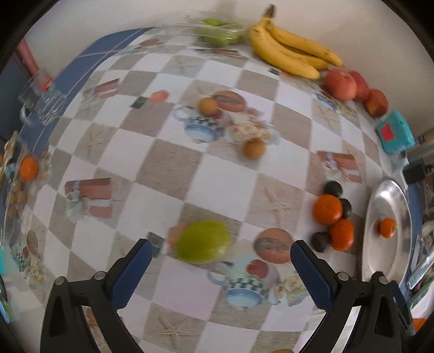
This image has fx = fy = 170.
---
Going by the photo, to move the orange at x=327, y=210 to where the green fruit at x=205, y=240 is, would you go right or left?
left
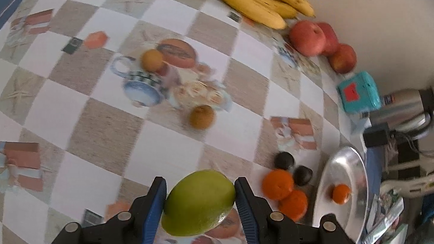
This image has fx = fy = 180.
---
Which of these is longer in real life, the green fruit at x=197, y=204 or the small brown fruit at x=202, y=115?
green fruit
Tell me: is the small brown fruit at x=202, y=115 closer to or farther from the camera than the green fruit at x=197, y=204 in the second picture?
farther
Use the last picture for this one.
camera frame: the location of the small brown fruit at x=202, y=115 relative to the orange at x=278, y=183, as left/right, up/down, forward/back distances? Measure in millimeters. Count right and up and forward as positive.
-86, 73, -6
